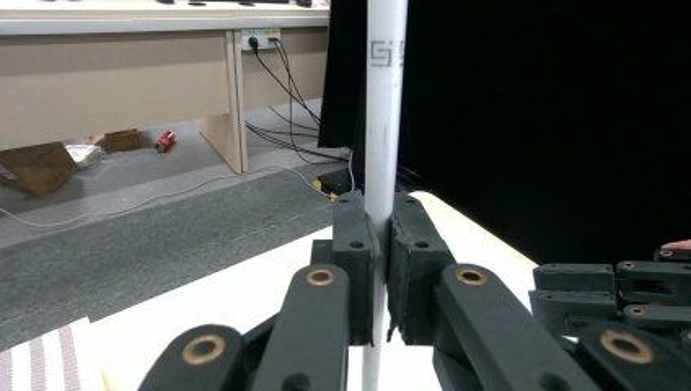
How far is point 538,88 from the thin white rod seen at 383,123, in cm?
109.9
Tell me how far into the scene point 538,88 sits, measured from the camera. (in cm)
99.5
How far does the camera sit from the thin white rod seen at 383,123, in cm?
8.2
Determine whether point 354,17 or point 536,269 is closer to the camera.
point 536,269
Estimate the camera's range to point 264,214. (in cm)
153.5
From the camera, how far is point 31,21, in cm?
100.3
